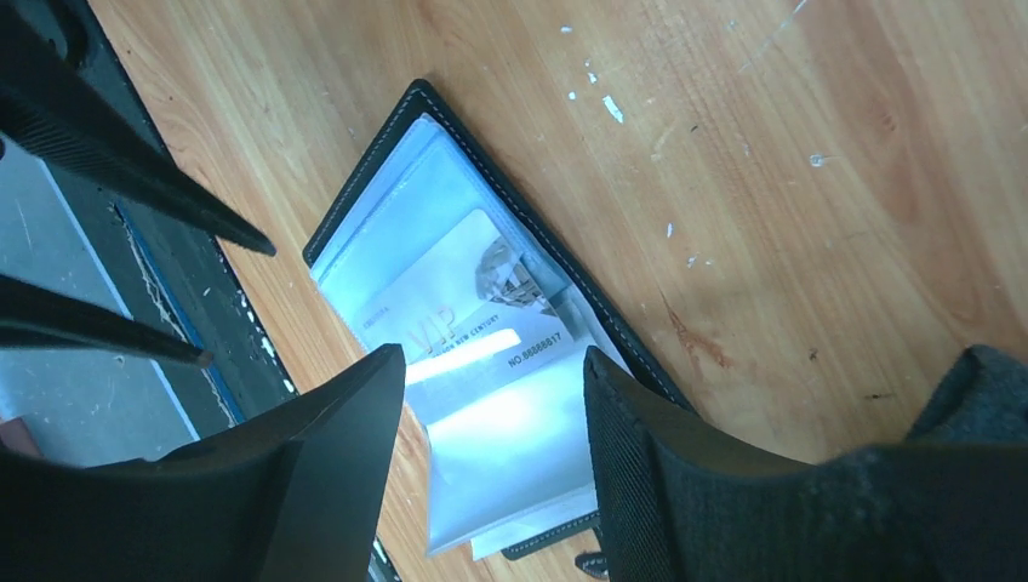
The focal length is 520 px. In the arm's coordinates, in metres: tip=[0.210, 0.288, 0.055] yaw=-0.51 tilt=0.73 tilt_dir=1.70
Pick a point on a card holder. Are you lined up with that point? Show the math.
Card holder: pixel (380, 211)
Going straight down, the gripper lands at: (530, 325)
Gap right in the picture ~ -0.061 m
Gap up in the picture ~ 0.033 m
Picture right, in the arm's axes = (cos(yaw), sin(yaw)) = (cos(-0.51), sin(-0.51)) = (0.873, -0.488)
Picture up, in the arm's axes = (-sin(yaw), cos(yaw)) = (0.488, 0.873)
Move = gap right * picture right + gap up * picture up = -0.061 * (0.873, -0.488) + 0.033 * (0.488, 0.873) = (-0.037, 0.059) m
Target = tip + move = (0.210, 0.288) + (-0.037, 0.059) = (0.173, 0.347) m
Distance to move = sqrt((-0.037)**2 + 0.059**2) = 0.070 m
Lined up (within 0.02 m)? 0.070 >= 0.02, so no
